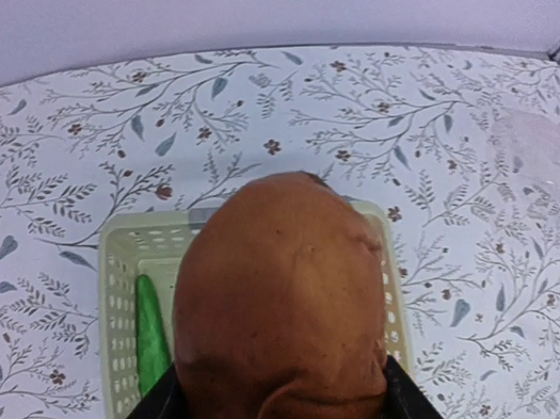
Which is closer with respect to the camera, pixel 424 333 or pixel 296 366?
pixel 296 366

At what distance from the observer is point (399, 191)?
37.0 centimetres

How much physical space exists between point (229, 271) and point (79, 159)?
32.5 cm

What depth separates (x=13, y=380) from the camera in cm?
24.9

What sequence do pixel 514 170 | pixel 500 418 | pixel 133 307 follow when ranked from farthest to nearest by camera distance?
pixel 514 170
pixel 500 418
pixel 133 307

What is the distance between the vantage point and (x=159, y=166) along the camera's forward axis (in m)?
0.340

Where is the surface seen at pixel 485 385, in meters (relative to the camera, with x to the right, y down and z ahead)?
(0.215, 0.188, 0.311)

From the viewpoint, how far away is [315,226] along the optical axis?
0.078 metres

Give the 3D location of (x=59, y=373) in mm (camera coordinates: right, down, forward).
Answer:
(-195, 148, 261)

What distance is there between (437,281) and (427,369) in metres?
0.089

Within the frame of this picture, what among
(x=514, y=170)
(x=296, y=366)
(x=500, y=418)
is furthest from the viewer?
(x=514, y=170)

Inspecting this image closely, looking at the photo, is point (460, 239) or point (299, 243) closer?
point (299, 243)

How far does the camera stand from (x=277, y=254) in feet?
0.243

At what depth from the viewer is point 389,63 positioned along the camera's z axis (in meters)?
0.434

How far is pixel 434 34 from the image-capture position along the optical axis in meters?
0.466

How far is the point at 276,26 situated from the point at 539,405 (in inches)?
21.81

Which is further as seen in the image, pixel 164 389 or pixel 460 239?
pixel 460 239

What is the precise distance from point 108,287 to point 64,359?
11.5cm

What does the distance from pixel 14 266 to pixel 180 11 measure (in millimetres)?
313

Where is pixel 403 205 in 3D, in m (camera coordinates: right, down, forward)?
(0.129, -0.004, 0.366)

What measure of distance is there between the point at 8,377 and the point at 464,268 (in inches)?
18.46

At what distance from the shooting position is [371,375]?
0.251ft

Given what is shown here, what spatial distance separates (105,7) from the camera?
305 millimetres
